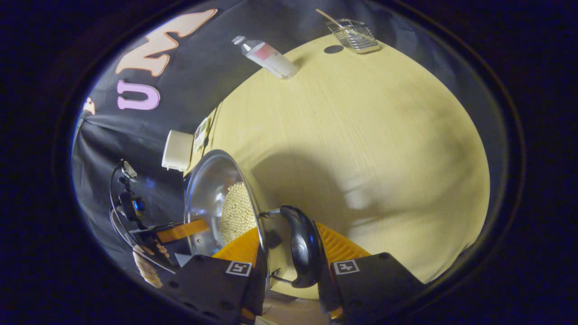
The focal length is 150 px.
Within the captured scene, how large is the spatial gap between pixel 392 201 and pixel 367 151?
0.084 metres

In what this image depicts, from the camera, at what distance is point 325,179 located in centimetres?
20.7

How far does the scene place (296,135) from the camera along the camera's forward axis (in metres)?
0.257

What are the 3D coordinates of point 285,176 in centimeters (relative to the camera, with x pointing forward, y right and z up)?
(25.5, -0.7, -2.0)

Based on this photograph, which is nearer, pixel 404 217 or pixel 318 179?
pixel 404 217

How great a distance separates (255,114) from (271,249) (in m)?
0.353

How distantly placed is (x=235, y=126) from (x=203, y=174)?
0.753 ft

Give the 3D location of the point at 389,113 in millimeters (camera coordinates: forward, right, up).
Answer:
(164, 149, 88)

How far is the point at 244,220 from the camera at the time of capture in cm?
21.1

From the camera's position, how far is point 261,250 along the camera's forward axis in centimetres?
8.9

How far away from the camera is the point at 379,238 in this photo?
0.454ft

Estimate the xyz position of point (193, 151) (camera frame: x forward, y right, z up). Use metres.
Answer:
(0.615, -0.479, 0.081)

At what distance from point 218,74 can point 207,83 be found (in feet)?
0.206

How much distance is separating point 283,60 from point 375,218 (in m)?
0.389

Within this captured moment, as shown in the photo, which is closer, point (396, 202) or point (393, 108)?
point (396, 202)

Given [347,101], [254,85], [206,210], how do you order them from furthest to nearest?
[254,85] > [206,210] > [347,101]

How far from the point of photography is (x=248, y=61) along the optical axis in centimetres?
35.8

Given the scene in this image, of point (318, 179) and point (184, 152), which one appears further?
point (184, 152)

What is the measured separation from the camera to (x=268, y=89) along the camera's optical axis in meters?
0.350

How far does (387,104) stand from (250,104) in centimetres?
35.9

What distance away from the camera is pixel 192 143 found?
0.685 m

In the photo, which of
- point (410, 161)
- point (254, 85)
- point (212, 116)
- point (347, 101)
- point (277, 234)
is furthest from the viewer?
point (212, 116)

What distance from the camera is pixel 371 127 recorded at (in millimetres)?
179
